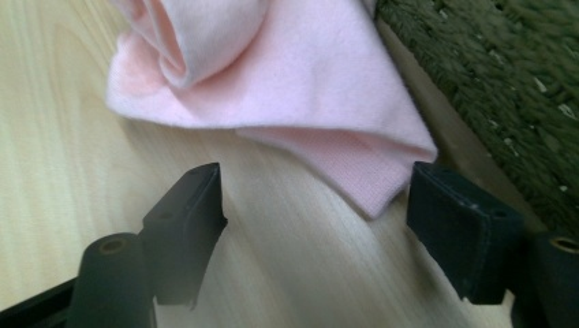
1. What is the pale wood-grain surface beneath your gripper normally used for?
Putting things on
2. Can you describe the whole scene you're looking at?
A soft pink fabric item lies folded on a pale wood-grain surface, with one corner pointing down between the two dark gripper fingers. On the right is a dark green, textured object that runs out of view.
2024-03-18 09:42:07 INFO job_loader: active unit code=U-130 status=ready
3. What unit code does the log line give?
U-130
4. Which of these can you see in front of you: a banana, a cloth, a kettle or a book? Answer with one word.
Cloth
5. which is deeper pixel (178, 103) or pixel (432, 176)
pixel (178, 103)
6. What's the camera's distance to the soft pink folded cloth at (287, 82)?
around 10.6 centimetres
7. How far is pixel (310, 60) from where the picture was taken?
around 10.7 centimetres
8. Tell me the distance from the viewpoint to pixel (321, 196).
around 11.3 centimetres
